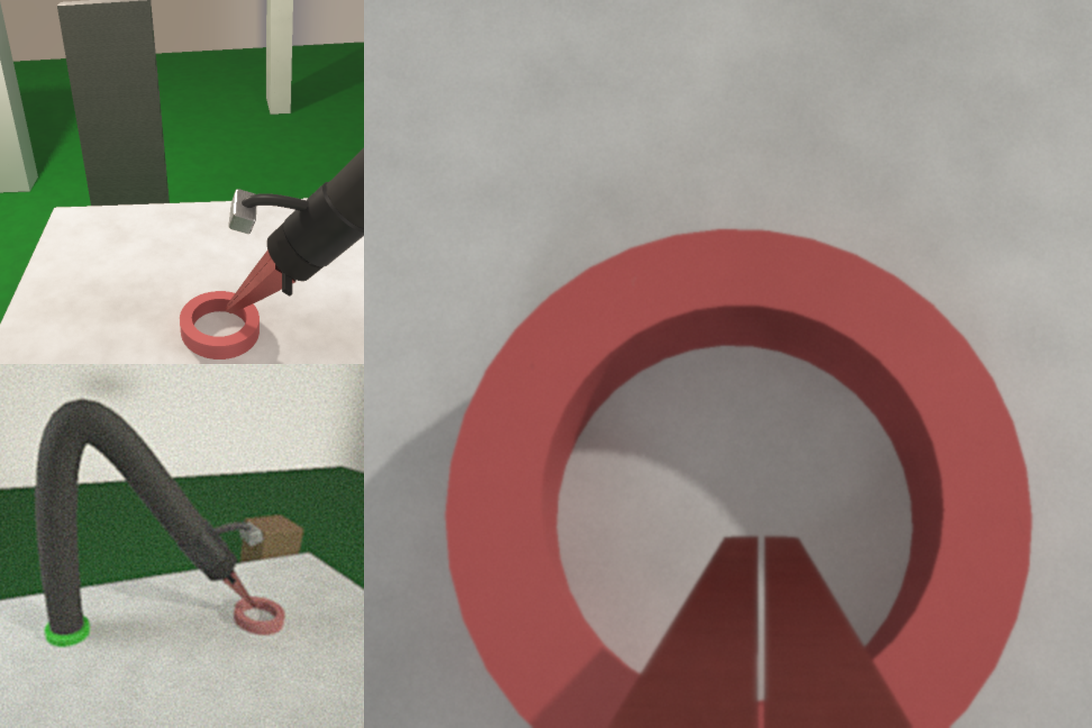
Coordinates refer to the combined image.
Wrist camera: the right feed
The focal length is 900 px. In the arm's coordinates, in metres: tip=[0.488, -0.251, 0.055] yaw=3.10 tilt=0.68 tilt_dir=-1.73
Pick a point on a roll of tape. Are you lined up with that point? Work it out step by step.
Roll of tape: at (768, 311)
Where the gripper would land if lowered vertically: (745, 572)
Gap right in the picture: about 0.002 m
Gap up in the picture: about 0.050 m
Picture right, in the arm's axes = (cos(yaw), sin(yaw)) = (cos(3.10), sin(3.10)) = (-0.999, 0.042)
Picture up, in the arm's axes = (-sin(yaw), cos(yaw)) = (-0.042, -0.999)
Move = gap right * picture right + gap up * picture up = 0.002 * (-0.999, 0.042) + 0.050 * (-0.042, -0.999) = (-0.004, -0.050) m
Target = tip + move = (0.488, -0.251) + (-0.004, -0.050) = (0.484, -0.301) m
Length of the move = sqrt((-0.004)^2 + (-0.050)^2) = 0.050 m
Lined up (within 0.02 m)? 0.050 >= 0.02, so no
